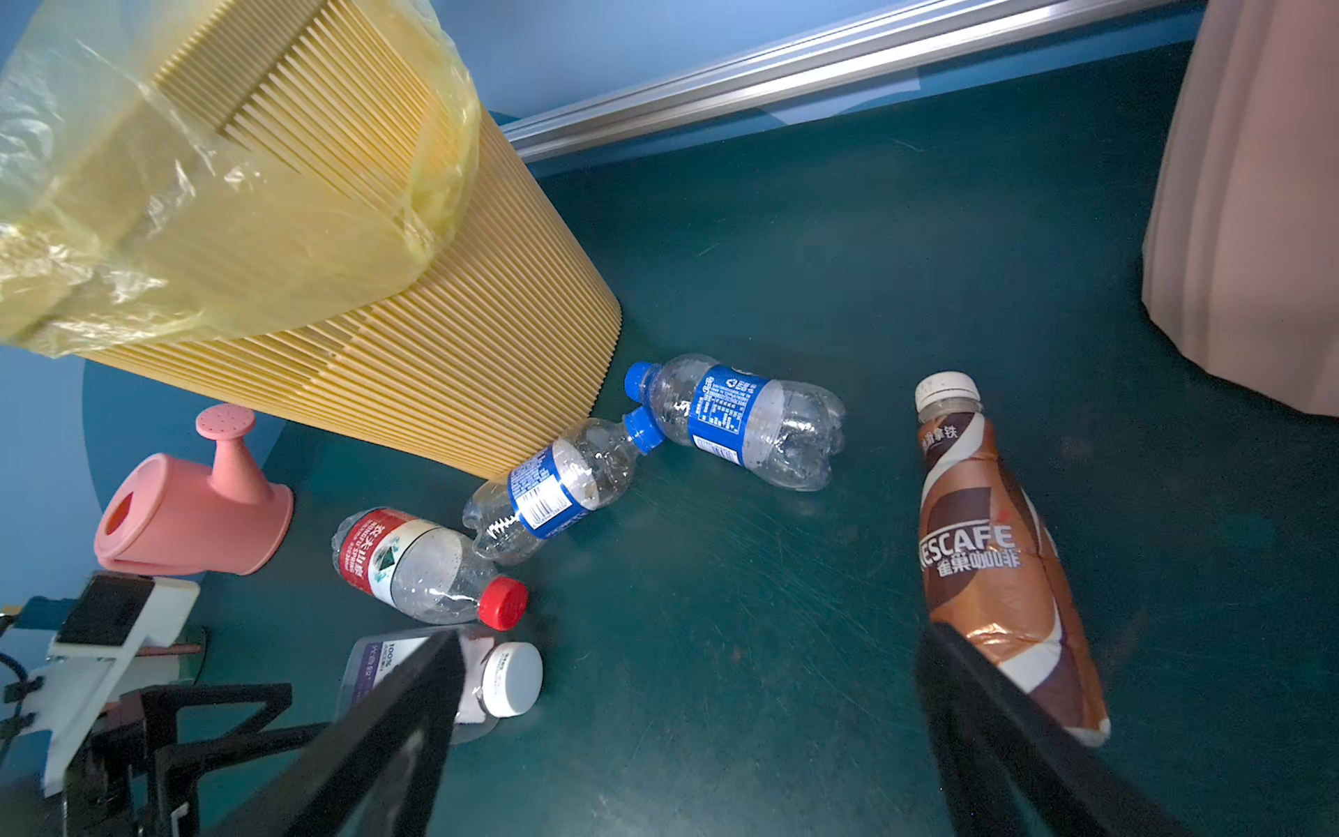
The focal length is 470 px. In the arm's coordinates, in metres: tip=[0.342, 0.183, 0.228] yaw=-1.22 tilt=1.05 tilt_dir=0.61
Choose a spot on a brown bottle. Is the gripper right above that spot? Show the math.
Brown bottle: at (997, 588)
Spot straight below the gripper: (825, 669)
Gap right in the picture ≈ 0.084 m
Gap up in the picture ≈ 0.026 m
Picture right, in the arm's axes = (cos(yaw), sin(yaw)) = (cos(-1.22), sin(-1.22)) = (0.344, -0.939)
Picture up, in the arm's axes = (-sin(yaw), cos(yaw)) = (0.939, 0.344)
Move = gap right × picture right + gap up × picture up = 0.084 × (0.344, -0.939) + 0.026 × (0.939, 0.344) = (0.053, -0.070) m
Goal = tip + move = (0.342, 0.183) + (0.053, -0.070) = (0.395, 0.113) m
Distance to move = √(0.053² + (-0.070)²) = 0.088 m
Lined up (within 0.02 m)? 0.088 ≥ 0.02, so no
